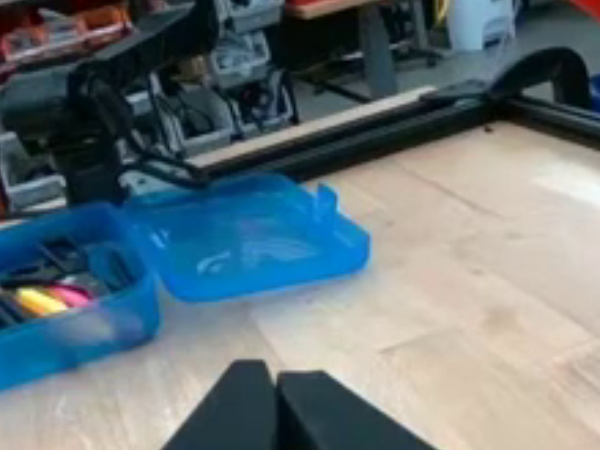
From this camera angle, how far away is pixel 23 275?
0.64 metres

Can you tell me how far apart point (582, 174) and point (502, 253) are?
131 millimetres

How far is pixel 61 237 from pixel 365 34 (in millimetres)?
2087

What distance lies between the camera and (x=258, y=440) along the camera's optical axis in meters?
0.08

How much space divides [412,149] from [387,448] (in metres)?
0.73

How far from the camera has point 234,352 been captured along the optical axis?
1.695 ft

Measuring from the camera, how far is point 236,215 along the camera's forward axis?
71.7cm

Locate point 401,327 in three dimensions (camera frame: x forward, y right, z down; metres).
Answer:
(0.503, 0.054, 0.057)

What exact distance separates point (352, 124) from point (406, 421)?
45.4cm

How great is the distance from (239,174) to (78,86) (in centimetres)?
17.0

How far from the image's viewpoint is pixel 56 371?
528mm

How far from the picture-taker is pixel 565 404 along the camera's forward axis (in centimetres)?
41.0

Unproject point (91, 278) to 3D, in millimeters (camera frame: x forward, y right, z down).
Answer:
(624, -150, 38)

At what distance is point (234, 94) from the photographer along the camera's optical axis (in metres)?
2.35

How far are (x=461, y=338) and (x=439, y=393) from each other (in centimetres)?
5.1

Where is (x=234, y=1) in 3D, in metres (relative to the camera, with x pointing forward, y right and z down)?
(2.240, -0.171, -0.559)

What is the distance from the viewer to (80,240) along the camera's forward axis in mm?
690

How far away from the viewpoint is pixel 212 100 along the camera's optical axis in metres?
2.34
